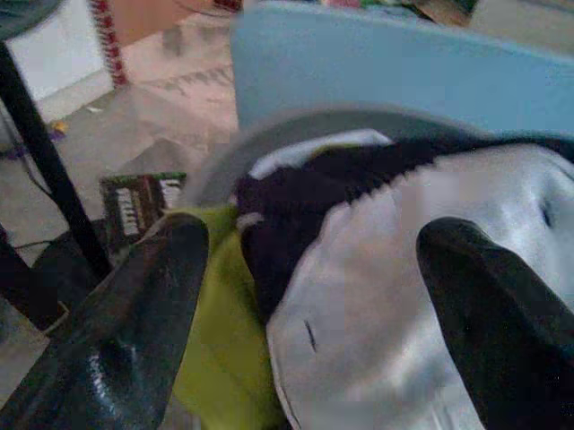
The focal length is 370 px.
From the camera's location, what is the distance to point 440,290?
0.09 m

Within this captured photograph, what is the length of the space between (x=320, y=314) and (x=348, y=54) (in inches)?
11.38

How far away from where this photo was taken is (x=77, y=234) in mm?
721

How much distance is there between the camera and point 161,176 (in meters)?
0.86

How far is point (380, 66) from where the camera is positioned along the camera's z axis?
350mm

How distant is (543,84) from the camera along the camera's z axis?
336 mm

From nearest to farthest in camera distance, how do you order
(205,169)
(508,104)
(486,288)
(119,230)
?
(486,288), (205,169), (508,104), (119,230)

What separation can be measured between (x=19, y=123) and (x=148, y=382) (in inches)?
24.90

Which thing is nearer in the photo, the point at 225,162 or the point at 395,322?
the point at 395,322

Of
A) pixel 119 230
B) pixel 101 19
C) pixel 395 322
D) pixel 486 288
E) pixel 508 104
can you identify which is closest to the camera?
pixel 486 288

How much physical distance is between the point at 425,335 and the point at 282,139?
0.24 meters

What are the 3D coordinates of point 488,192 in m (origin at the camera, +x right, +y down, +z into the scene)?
(0.067, -0.007, 0.121)

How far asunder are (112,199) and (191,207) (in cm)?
66.3

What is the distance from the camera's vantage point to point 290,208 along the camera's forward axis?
0.17 metres

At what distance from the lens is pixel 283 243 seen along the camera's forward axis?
0.539 ft

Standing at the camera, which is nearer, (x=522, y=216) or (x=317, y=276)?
(x=522, y=216)

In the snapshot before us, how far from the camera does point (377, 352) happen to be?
0.11 m

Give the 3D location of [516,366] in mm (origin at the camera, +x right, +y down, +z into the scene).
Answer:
(40, 27, 64)

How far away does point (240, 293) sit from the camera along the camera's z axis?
174 mm

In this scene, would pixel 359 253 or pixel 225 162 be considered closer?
pixel 359 253

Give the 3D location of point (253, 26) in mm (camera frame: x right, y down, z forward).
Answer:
(-35, -183, 353)

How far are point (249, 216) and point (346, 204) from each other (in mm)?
51

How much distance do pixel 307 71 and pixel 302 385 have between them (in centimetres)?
31.3
